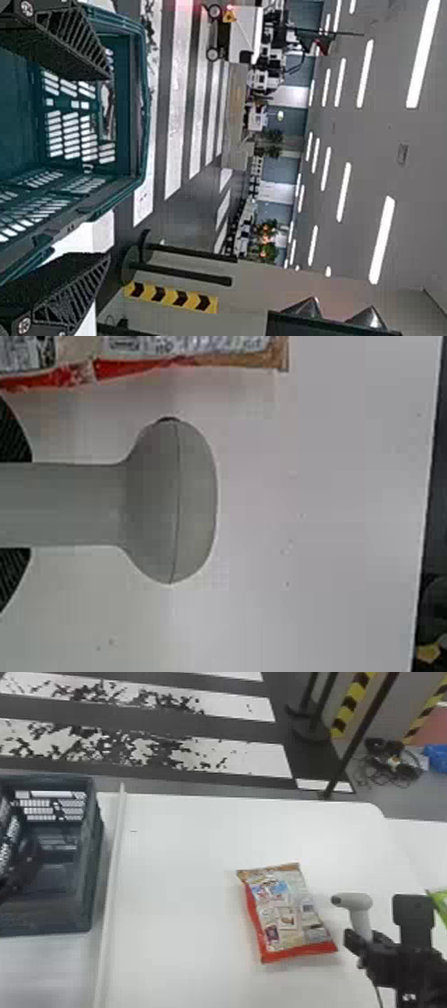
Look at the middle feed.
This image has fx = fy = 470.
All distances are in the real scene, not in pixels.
distance from pixel 364,552 to pixel 310,405? A rough figure will do. Don't use digits. Answer: one hundred sixty-two millimetres
Find the distance between pixel 39,653 and the camera. A rough figure will do. Don't use digits. Answer: two hundred sixty-two millimetres
Tell me how far into the scene pixel 159,396 sits, measured from the camera. A rough figure will do. Don't use digits. Answer: two hundred eighty-eight millimetres
Between pixel 364,552 and pixel 310,405, which is at greater depth? Answer: pixel 364,552
What's the difference between how far pixel 405,396 is and how far pixel 210,565 is from the camera? A rough figure will do. Don't use digits. Answer: one hundred twenty-nine millimetres
Where along the depth axis is pixel 430,655, counting from the camera? A rough figure will do. Don't use digits. Answer: two thousand one hundred eighty-two millimetres
how far apart pixel 210,565 and pixel 430,655
A rough figure will do. Don't use digits. Answer: two thousand one hundred sixty-four millimetres
